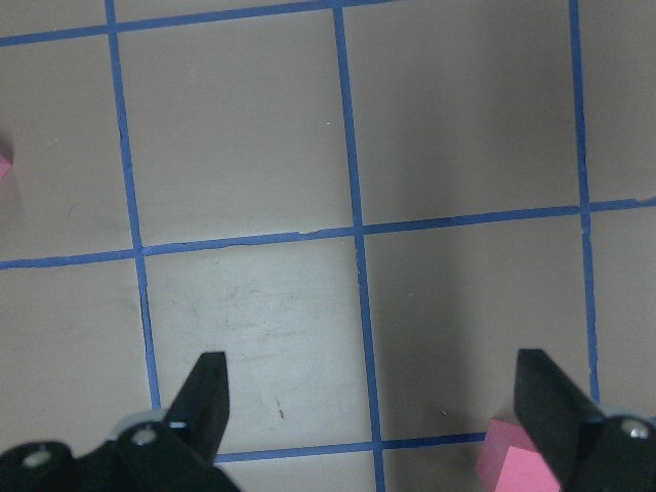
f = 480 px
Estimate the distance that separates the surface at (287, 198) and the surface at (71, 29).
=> roughly 293 millimeters
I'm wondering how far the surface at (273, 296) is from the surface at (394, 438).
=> roughly 201 millimeters
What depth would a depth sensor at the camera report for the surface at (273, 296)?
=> roughly 511 millimeters
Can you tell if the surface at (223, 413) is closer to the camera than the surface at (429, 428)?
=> yes
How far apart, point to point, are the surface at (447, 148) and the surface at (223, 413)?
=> roughly 428 millimeters
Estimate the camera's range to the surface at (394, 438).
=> roughly 513 millimeters
